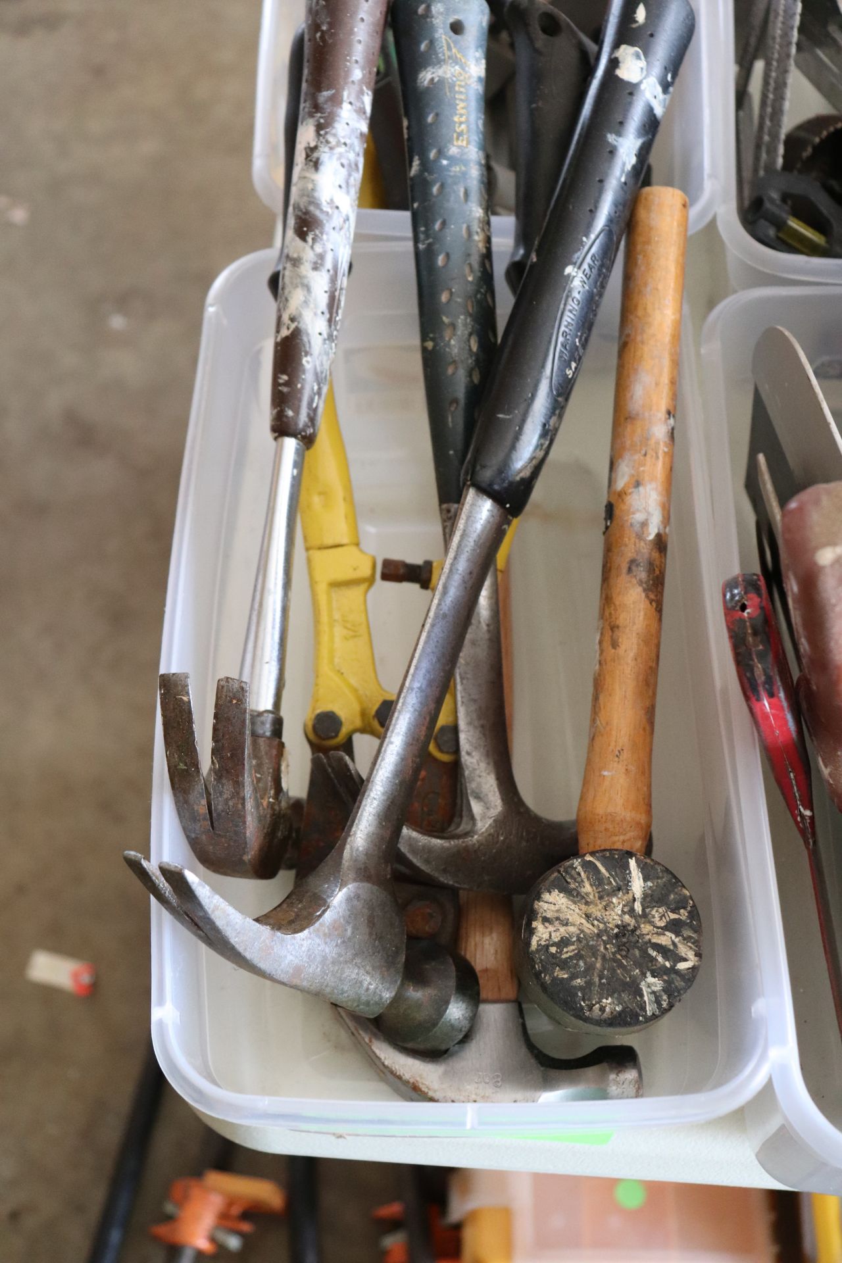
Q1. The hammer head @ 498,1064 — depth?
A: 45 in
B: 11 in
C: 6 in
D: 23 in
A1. D

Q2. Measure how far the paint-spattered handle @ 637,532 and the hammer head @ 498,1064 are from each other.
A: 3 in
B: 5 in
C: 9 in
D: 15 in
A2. C

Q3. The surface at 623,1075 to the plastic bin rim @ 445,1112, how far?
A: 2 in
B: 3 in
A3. B

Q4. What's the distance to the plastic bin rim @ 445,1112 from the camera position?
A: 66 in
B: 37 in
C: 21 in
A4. C

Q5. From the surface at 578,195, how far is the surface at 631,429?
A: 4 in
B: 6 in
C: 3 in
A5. A

